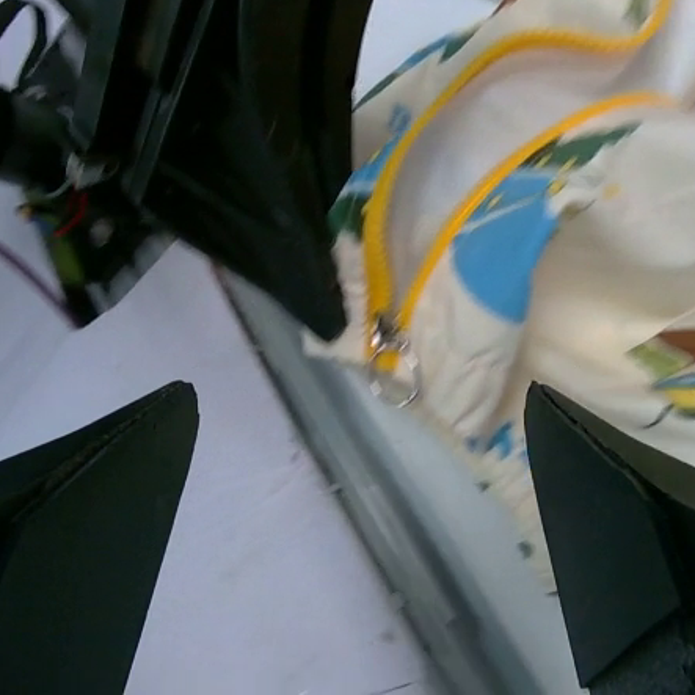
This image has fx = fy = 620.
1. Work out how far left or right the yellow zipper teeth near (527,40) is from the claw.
right: 4.9cm
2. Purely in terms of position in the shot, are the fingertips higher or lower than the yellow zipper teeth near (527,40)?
lower
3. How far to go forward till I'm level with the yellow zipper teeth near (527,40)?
10.4cm
